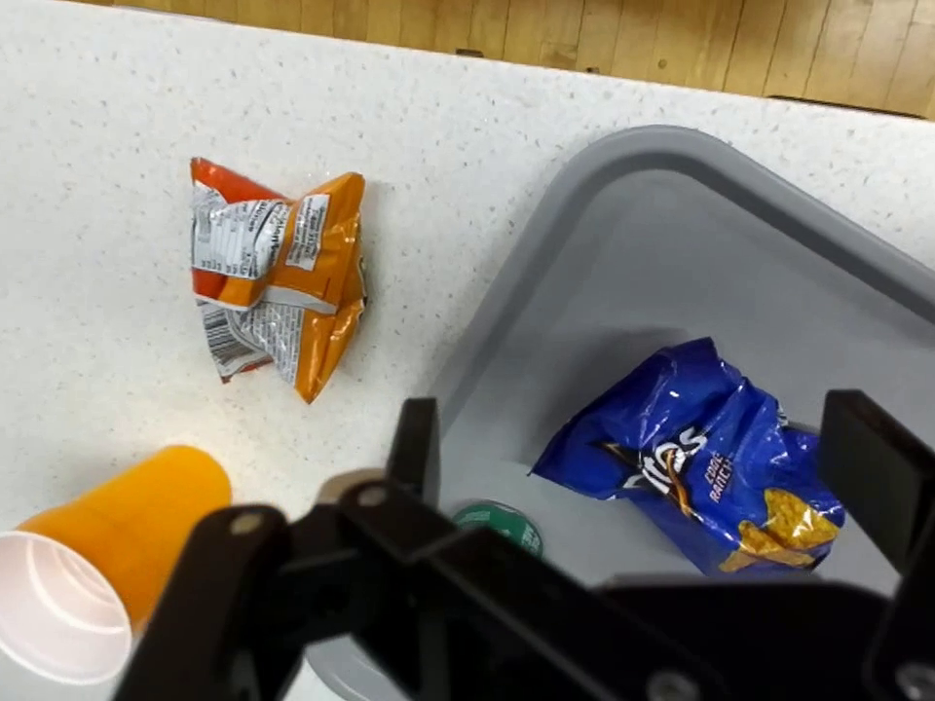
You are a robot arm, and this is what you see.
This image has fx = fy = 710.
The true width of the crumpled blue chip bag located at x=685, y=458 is 121 mm.
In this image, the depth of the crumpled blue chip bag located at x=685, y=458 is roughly 334 mm.
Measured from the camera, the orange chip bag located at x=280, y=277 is 342 mm away.
